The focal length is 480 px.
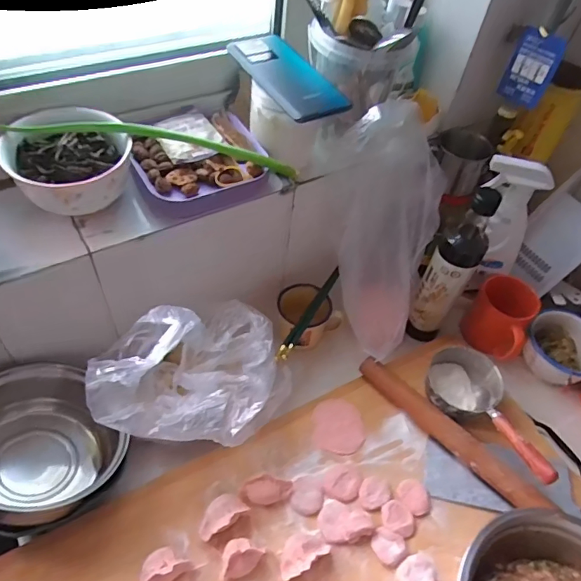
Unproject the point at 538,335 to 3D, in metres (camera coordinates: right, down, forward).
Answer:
(0.375, 0.068, 0.722)

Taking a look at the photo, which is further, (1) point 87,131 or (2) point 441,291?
(2) point 441,291

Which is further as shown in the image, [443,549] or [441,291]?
[441,291]

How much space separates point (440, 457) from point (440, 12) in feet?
1.94

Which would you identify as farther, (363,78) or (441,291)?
(441,291)

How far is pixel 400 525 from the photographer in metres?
0.54

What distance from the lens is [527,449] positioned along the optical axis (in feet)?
1.80

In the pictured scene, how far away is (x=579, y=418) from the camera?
0.71 meters

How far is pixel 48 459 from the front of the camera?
0.75 metres

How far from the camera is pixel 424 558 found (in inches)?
20.47

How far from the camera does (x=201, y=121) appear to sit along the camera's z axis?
22.88 inches

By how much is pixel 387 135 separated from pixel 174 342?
34.6 cm

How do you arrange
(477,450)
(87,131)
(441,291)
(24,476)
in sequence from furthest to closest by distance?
(24,476), (441,291), (477,450), (87,131)

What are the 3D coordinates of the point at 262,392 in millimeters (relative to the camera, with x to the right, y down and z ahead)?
(-29, 102, 480)

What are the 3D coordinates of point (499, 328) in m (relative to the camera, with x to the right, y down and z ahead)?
(0.304, 0.056, 0.697)

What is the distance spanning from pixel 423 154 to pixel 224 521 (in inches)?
18.85

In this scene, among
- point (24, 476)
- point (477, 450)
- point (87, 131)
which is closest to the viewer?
point (87, 131)

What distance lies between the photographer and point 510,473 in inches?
22.08

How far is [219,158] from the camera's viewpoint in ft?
1.83

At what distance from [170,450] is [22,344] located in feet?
0.68

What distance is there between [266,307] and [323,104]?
297mm

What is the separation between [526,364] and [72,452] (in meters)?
0.65

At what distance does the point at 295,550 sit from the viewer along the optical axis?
496 mm
